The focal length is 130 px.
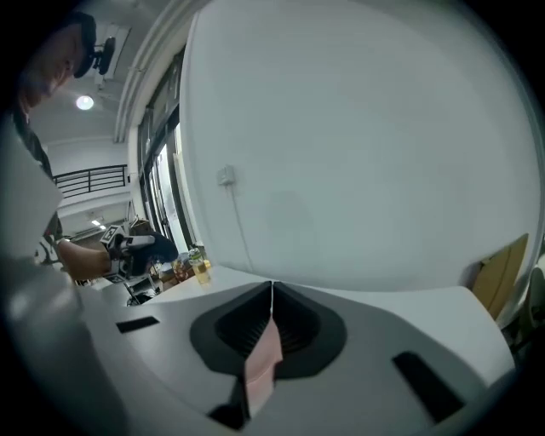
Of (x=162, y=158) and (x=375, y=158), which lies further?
(x=162, y=158)

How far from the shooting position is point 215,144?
0.60m

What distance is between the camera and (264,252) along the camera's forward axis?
60.7cm

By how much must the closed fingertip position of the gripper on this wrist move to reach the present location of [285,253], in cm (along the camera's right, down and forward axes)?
(4.8, 9.5, 44.6)

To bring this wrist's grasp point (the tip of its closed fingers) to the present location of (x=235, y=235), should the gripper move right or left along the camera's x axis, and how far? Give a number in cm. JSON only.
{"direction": "left", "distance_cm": 21.1}

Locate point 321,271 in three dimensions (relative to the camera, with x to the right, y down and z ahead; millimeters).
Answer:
(185, 211, 492)

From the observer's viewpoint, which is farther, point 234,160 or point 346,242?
point 234,160

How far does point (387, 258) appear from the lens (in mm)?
366

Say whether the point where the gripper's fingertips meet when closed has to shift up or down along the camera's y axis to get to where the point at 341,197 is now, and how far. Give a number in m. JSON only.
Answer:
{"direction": "up", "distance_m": 0.130}

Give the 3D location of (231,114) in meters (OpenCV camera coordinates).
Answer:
(-0.226, -0.529, 0.521)

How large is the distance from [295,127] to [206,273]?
2.598 feet

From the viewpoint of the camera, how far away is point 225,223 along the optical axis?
26.98 inches

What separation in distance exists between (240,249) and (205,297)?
0.30 meters

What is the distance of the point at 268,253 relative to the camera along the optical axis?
59.6cm

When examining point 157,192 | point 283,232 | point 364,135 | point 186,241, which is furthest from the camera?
point 157,192

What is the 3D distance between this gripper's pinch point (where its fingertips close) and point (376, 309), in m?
0.35

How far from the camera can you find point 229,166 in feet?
1.90

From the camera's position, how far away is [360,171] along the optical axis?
1.184 ft

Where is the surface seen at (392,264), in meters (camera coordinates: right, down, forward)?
(0.422, 0.163, 0.360)

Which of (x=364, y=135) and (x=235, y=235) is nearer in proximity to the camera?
(x=364, y=135)

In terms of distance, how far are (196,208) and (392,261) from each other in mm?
1040

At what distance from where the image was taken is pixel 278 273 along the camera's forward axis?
1.947 feet

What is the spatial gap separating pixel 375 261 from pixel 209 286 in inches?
28.93

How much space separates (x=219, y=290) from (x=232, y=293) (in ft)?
0.27

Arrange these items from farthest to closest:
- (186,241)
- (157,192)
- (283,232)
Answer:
(157,192) → (186,241) → (283,232)

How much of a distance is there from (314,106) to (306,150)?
0.17m

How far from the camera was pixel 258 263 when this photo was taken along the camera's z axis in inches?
25.15
